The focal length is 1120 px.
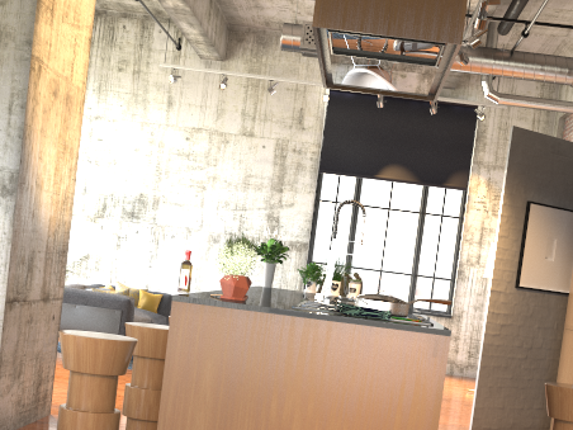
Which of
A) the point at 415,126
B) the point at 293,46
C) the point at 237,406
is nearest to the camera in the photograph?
the point at 237,406

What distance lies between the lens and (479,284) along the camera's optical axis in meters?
18.6

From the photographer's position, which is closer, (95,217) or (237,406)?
(237,406)

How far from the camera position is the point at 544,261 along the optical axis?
11.7 metres

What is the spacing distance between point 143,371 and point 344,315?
2.26 metres

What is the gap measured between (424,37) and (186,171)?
14106mm

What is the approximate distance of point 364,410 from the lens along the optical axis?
4.92 metres

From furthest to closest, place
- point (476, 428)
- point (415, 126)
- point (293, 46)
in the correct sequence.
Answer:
point (415, 126), point (293, 46), point (476, 428)

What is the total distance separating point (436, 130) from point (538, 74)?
4.33m

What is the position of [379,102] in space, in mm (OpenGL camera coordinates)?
(1449, 1730, -17732)

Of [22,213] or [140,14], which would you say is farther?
[140,14]

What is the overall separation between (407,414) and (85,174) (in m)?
14.8

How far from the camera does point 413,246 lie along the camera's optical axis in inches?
739

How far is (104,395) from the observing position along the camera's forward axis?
5.79m

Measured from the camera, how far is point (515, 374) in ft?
38.0

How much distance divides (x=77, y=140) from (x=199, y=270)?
980 cm

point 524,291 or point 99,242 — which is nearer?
point 524,291

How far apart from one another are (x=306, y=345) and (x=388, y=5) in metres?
1.54

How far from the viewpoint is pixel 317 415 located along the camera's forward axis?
4.93 m

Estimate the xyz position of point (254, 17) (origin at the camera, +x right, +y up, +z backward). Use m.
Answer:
(-0.50, 3.08, -18.22)

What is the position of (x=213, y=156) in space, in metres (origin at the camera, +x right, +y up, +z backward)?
(-1.21, 0.95, -18.97)

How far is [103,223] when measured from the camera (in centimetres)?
1902

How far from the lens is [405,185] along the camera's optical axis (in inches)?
742
